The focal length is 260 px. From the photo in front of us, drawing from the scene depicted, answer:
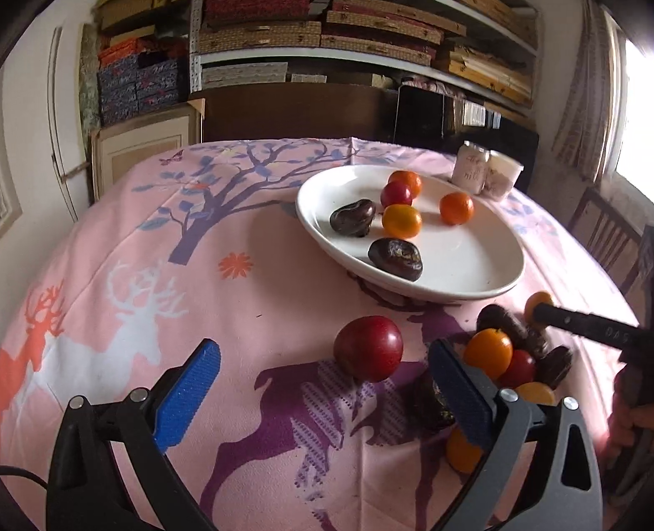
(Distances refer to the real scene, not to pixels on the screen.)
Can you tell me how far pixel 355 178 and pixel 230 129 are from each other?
3.060ft

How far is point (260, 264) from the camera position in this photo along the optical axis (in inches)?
8.62

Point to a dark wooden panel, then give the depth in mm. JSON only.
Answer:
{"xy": [294, 111], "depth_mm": 979}

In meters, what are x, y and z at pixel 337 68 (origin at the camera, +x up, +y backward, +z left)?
(0.970, -0.986, -0.057)

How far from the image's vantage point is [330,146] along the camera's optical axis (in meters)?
0.49

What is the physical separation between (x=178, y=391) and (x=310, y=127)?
1.17 metres

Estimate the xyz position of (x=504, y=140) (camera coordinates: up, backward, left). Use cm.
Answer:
(68.3, -102.4, -96.6)

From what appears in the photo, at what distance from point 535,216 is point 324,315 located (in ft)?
1.52

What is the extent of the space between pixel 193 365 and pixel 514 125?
1610mm

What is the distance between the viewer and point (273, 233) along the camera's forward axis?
0.26 metres

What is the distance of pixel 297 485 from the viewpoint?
0.10 meters

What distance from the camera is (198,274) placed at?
0.665 feet

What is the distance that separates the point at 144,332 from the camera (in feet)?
0.50

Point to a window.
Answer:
(639,117)

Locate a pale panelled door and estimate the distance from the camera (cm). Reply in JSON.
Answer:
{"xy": [140, 151], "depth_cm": 86.1}

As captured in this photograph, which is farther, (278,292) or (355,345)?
(278,292)

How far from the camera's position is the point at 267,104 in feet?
3.09

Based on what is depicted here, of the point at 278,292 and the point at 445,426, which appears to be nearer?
the point at 445,426

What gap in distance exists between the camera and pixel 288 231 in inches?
10.21

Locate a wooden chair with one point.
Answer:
[606, 234]

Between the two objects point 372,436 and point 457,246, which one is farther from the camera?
point 457,246
